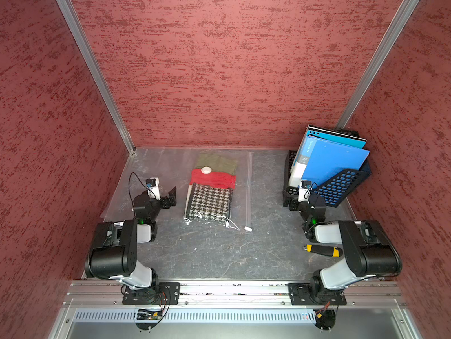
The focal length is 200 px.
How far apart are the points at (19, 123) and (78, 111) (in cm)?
25.7
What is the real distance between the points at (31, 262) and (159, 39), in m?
0.873
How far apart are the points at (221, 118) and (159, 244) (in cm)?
68.5
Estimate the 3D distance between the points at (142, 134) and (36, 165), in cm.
60.4
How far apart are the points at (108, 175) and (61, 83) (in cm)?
45.4
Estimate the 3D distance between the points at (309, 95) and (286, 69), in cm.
18.5
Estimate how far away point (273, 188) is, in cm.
106.4
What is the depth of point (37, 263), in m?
0.626
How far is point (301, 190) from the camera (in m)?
0.827
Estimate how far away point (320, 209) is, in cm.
71.7
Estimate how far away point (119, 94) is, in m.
0.996
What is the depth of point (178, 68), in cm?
88.8
